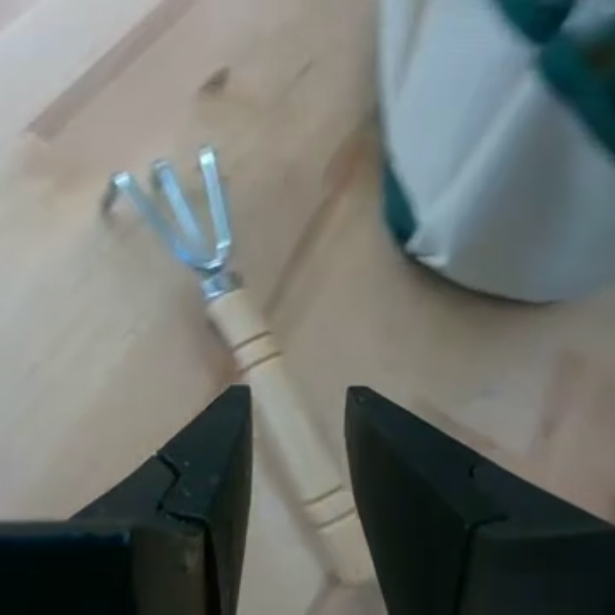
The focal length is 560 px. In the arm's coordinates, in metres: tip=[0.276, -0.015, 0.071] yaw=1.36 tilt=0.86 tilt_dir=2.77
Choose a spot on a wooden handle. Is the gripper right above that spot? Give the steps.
Wooden handle: at (323, 496)
Spot straight below the gripper: (242, 481)
Error right in the image ≈ 0.021 m
Error up in the image ≈ -0.006 m
Image right, in the arm's axes = (cos(yaw), sin(yaw)) = (cos(1.36), sin(1.36)) = (0.209, 0.978)
Image up, in the arm's axes = (-sin(yaw), cos(yaw)) = (-0.978, 0.209)
Move = error right × image right + error up × image up = 0.021 × (0.209, 0.978) + (-0.006) × (-0.978, 0.209) = (0.010, 0.019) m
Target = tip + move = (0.276, -0.015) + (0.010, 0.019) = (0.286, 0.004) m
Length of the move = √(0.010² + 0.019²) = 0.021 m
Lined up (within 0.02 m)? 0.021 ≥ 0.02, so no
